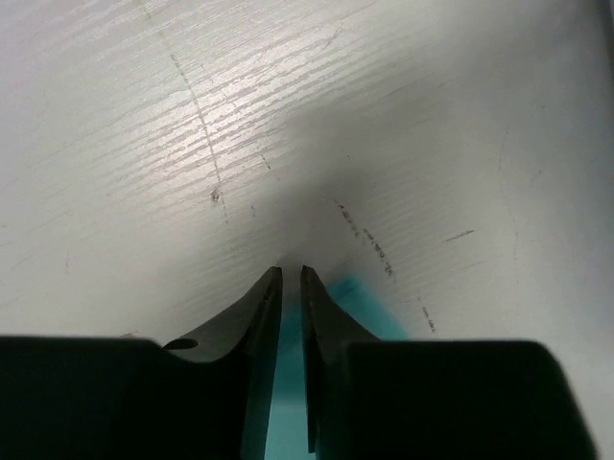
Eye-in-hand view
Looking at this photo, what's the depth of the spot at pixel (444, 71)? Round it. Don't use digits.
thirteen centimetres
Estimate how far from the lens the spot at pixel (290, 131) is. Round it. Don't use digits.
fourteen centimetres
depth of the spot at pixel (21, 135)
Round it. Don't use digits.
thirteen centimetres
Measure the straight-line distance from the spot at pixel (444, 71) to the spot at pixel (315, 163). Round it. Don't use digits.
six centimetres
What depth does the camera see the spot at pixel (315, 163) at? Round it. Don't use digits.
fourteen centimetres
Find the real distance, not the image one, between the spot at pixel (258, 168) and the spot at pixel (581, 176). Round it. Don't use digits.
twelve centimetres
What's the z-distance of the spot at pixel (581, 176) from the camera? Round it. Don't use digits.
fourteen centimetres
